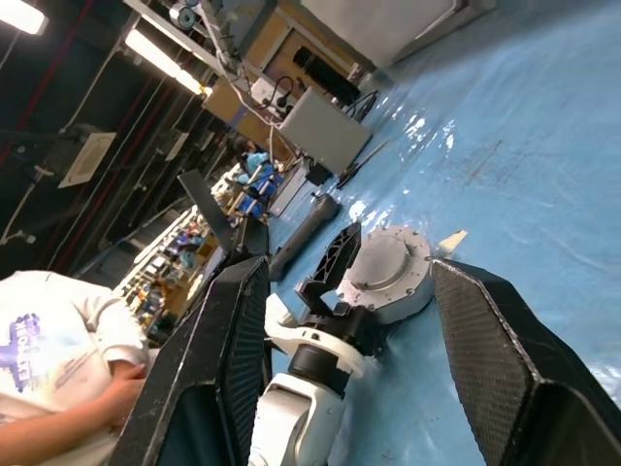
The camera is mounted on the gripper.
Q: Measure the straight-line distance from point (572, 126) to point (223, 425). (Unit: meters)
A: 0.343 m
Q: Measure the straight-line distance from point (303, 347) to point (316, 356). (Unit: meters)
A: 0.016 m
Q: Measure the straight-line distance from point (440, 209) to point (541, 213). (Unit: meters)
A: 0.125 m
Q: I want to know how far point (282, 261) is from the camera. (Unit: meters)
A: 0.718 m
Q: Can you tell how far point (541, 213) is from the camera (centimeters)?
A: 26.9 cm
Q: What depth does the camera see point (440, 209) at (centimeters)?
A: 38.9 cm
